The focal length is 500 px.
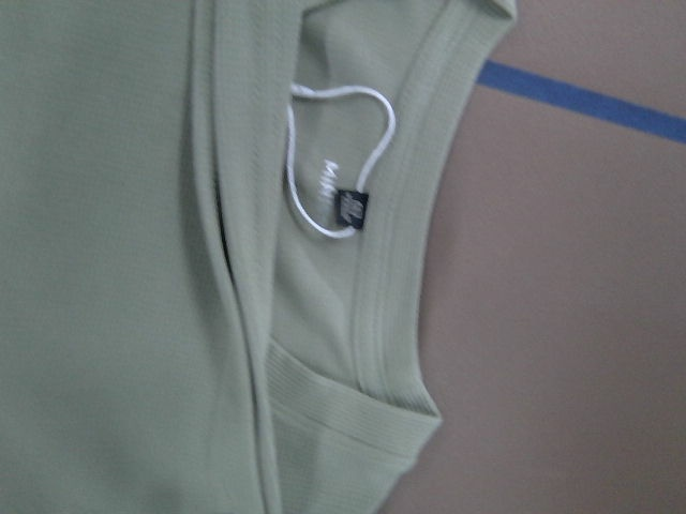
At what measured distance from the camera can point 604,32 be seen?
21.0cm

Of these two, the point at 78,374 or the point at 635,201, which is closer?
the point at 78,374

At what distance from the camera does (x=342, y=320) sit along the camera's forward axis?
21.0 centimetres

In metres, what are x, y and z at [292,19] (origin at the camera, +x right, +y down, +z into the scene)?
(-0.020, -0.089, 0.187)

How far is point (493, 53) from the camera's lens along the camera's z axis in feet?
0.671

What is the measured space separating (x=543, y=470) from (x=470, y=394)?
0.175ft

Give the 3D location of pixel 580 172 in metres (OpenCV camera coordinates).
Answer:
(0.103, -0.036, 0.217)

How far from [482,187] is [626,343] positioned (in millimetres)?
101

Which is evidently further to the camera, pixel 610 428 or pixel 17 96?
pixel 610 428

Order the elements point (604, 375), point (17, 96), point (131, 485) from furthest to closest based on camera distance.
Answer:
point (604, 375)
point (131, 485)
point (17, 96)

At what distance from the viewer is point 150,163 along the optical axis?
18.8cm

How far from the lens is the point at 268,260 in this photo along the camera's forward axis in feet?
0.649

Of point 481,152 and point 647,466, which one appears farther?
point 647,466

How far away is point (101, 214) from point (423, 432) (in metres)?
0.162

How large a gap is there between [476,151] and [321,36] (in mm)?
79

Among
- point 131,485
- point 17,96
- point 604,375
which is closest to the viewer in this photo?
point 17,96

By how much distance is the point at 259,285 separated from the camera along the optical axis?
0.198m

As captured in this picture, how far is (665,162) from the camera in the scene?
22.0 centimetres

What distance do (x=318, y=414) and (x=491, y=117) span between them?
14.6cm

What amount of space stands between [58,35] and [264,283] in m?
0.118

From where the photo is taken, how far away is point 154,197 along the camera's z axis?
190mm

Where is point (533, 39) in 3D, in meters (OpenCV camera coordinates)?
(0.079, -0.090, 0.206)

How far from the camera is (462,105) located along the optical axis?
203 millimetres
